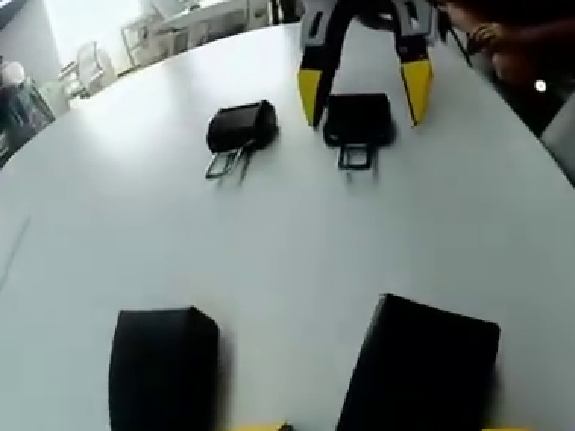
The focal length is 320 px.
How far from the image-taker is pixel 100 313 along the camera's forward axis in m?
0.186

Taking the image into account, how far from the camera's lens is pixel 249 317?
15.7 centimetres

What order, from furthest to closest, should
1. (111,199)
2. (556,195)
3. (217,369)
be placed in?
1. (111,199)
2. (556,195)
3. (217,369)

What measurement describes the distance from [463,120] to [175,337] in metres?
0.256

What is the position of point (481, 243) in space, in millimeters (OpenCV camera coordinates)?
(105, 13, 152)

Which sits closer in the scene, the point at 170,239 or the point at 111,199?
the point at 170,239

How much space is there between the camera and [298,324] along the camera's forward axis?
0.148 m

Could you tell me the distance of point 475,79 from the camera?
0.286m

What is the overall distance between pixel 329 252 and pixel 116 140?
340 millimetres

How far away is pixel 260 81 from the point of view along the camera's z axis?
36.0 centimetres

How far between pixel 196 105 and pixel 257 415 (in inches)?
13.10

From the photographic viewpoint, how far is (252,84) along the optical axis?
35.9cm

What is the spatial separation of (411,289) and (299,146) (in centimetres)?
14.3

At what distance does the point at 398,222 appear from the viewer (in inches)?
6.86

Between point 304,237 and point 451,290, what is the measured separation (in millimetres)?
86

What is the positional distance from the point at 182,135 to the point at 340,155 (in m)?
0.175

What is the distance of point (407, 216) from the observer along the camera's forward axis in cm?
17.6

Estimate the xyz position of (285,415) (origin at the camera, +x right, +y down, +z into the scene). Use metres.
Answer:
(-0.005, 0.084, 0.120)

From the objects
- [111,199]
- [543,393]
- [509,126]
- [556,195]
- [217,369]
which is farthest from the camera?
[111,199]

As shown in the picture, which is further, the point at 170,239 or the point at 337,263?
the point at 170,239

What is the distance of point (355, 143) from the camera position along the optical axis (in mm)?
223

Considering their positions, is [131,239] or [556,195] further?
[131,239]

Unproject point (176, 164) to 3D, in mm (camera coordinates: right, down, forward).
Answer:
(-100, -47, 274)
